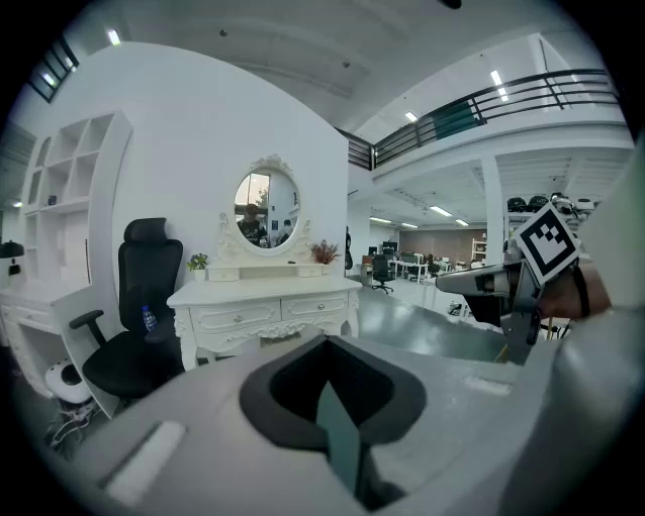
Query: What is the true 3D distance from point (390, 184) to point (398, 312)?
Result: 254 centimetres
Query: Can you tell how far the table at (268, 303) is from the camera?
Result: 65 centimetres
